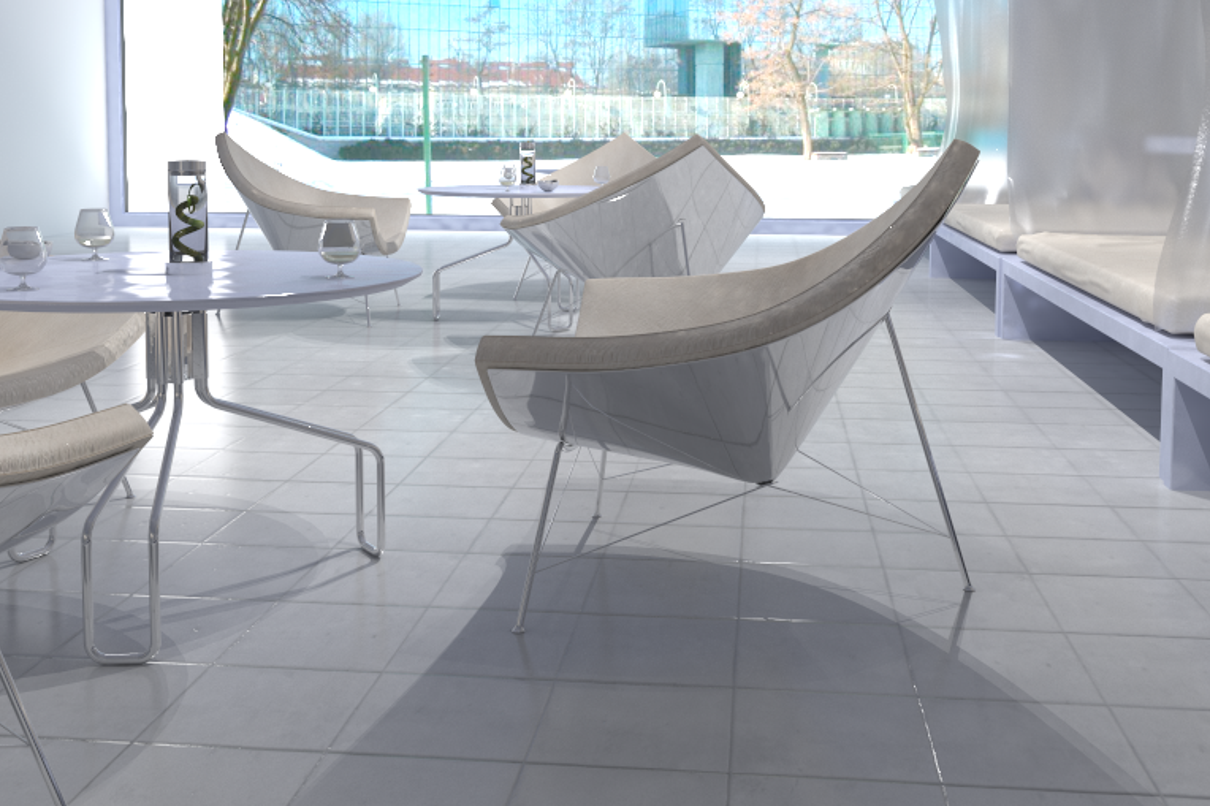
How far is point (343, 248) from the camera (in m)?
2.21
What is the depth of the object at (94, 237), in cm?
252.4
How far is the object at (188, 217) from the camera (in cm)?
229.7
